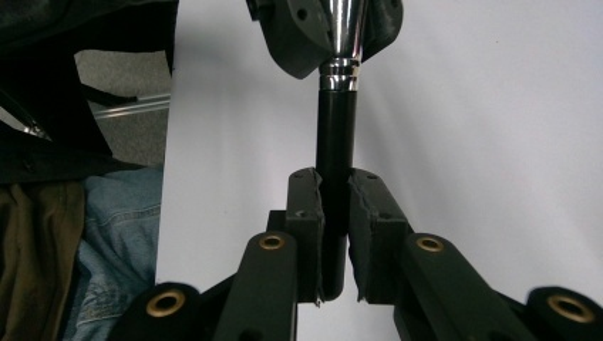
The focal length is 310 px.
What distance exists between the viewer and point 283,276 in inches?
2.39

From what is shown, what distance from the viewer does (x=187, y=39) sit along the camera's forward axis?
0.318m

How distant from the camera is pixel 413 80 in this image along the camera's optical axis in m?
0.259

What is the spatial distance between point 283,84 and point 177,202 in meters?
0.132

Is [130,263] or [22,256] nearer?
[22,256]

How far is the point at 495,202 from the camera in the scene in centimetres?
19.3

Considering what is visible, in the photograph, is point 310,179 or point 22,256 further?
point 22,256

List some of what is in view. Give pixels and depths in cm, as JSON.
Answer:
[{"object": "chrome ferrule", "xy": [344, 36], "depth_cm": 8.2}]

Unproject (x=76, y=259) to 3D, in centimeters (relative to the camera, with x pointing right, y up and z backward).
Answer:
(-19.8, -7.8, -27.1)

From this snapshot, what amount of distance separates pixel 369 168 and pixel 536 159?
113 mm

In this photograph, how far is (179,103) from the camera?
0.880ft

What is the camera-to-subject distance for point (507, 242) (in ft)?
0.589

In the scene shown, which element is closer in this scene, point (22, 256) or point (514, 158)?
point (514, 158)

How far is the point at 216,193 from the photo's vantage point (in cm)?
21.5

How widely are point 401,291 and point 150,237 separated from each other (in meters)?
0.297

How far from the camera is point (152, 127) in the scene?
3.635 ft

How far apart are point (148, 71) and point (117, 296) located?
4.058ft

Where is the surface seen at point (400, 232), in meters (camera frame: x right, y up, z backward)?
(0.024, -0.015, -0.074)
